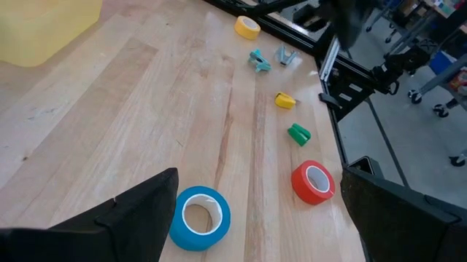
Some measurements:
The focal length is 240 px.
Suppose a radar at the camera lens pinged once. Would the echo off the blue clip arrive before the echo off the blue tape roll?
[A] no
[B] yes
A
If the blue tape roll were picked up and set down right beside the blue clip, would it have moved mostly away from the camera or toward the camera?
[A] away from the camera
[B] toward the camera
A
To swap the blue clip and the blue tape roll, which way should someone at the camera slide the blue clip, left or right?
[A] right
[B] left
B
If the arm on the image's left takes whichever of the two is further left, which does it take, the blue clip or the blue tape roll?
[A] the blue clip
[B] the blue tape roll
B
